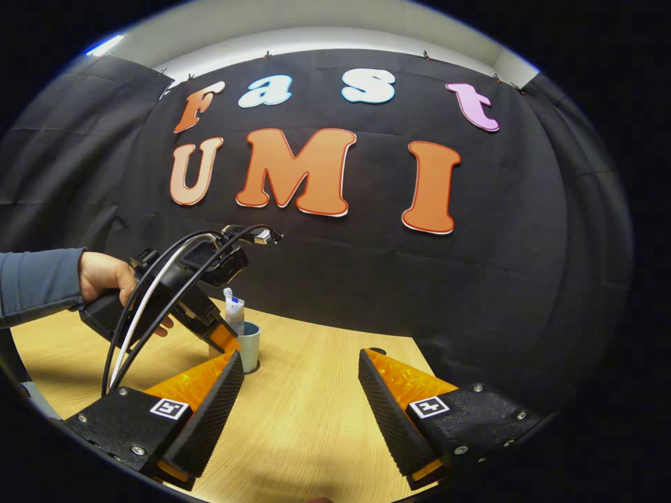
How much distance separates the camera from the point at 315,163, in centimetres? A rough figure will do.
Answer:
59 centimetres
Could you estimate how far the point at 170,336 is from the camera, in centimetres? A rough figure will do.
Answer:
39 centimetres
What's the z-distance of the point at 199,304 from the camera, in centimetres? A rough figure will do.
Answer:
22 centimetres
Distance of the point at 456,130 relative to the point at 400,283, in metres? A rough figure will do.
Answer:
0.57 metres
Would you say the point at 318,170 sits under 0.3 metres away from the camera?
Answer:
no
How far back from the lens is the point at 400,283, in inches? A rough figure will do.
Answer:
24 inches
